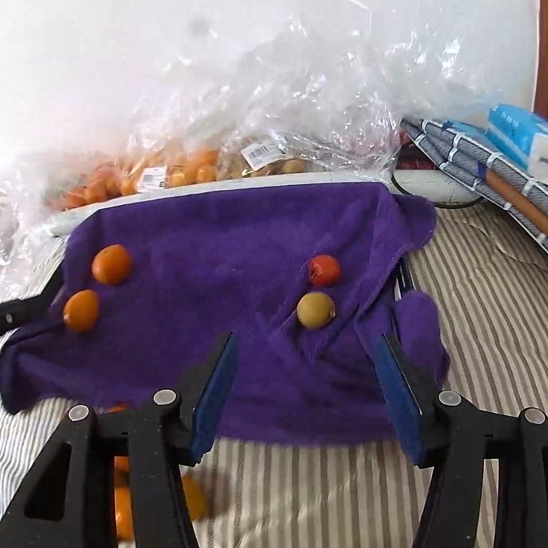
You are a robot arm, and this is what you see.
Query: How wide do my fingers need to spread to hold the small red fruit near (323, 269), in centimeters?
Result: It's about 2 cm across.
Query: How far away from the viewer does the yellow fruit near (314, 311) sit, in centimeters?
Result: Maybe 19 cm.
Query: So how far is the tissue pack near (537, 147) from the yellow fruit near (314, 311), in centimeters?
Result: I get 28 cm.
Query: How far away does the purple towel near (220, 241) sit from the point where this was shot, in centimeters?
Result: Around 28 cm.
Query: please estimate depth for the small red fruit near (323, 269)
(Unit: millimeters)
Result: Roughly 217 mm from the viewpoint.
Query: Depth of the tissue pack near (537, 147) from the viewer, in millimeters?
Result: I'd estimate 231 mm.
